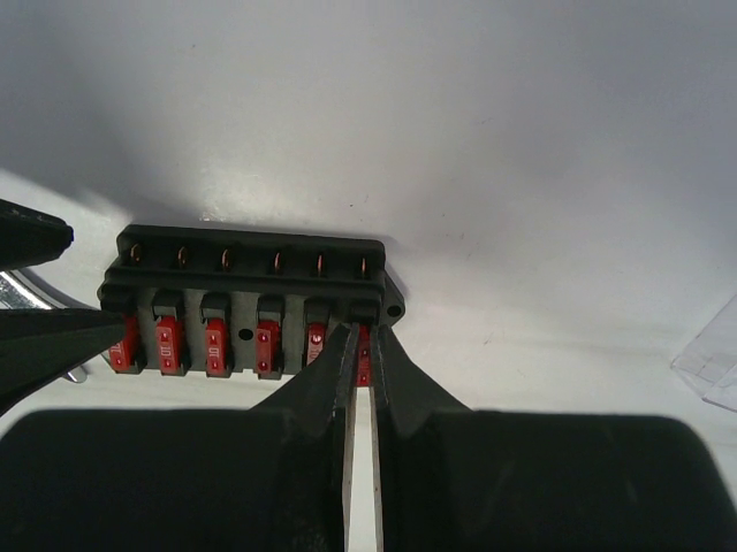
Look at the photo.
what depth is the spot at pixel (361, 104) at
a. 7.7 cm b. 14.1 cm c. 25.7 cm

b

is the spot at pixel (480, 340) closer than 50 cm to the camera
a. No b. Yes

b

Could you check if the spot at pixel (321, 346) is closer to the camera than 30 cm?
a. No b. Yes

b

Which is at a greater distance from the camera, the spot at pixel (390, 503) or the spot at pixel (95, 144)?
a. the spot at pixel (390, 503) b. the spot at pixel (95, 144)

b

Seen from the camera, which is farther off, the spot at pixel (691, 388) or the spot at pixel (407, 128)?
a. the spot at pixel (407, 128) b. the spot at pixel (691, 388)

b

